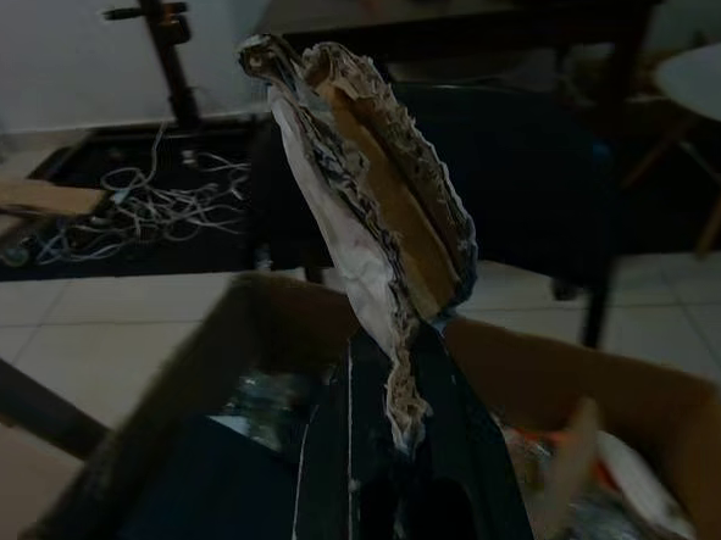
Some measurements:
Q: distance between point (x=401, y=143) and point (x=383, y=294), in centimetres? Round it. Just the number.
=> 3
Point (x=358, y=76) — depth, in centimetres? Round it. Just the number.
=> 10
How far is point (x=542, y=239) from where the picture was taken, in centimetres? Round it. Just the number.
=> 54
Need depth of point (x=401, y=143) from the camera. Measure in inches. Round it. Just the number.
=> 4
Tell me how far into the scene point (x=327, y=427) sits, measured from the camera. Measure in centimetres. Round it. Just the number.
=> 7
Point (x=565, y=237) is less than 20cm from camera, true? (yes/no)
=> no
